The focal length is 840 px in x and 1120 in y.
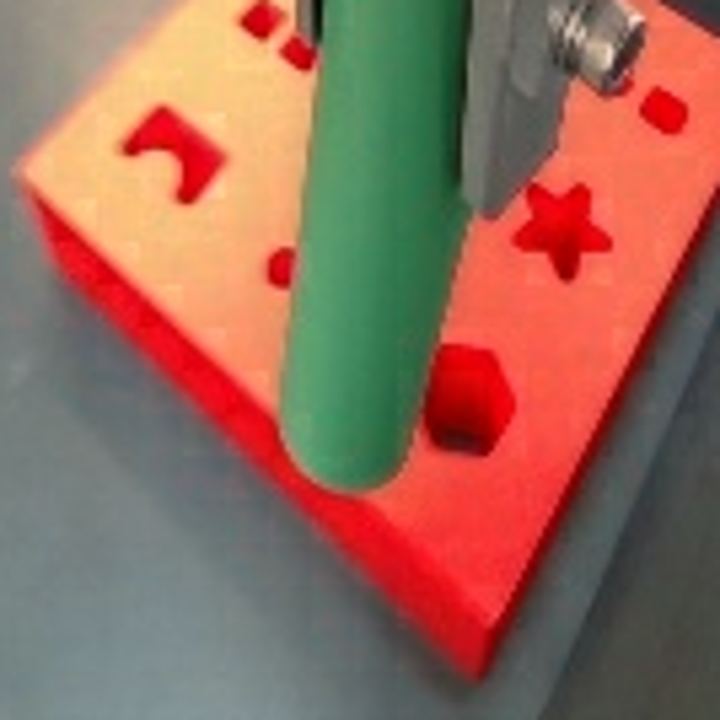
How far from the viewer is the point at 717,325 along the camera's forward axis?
35.4 centimetres

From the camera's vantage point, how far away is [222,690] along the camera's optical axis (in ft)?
1.006

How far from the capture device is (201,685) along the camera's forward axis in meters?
0.308

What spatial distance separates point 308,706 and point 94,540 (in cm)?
9.6

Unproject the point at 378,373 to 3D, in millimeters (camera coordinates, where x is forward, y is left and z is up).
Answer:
(175, -4, -2)

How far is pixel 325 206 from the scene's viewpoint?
0.153 meters

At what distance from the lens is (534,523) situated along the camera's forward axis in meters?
0.275

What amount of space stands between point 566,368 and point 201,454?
0.480ft

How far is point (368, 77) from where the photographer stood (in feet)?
0.429

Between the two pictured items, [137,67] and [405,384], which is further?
[137,67]

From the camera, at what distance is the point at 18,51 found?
17.12 inches

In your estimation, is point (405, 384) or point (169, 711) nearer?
point (405, 384)

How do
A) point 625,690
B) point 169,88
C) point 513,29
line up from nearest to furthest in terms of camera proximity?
point 513,29
point 625,690
point 169,88

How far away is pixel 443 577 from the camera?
27.1 centimetres

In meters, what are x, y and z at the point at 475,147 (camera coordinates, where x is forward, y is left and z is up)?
(0.128, -0.018, 0.025)

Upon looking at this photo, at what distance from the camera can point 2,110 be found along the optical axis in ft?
1.375

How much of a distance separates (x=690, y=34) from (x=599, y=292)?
0.122 meters

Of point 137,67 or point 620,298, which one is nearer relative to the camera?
point 620,298

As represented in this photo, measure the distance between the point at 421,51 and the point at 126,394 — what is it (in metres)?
0.256

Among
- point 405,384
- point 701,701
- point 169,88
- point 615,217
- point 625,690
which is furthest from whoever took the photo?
point 169,88

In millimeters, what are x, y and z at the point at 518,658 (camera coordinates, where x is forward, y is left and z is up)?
(309, -57, -80)

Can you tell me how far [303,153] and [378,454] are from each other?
6.63 inches

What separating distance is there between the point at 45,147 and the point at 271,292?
0.111m
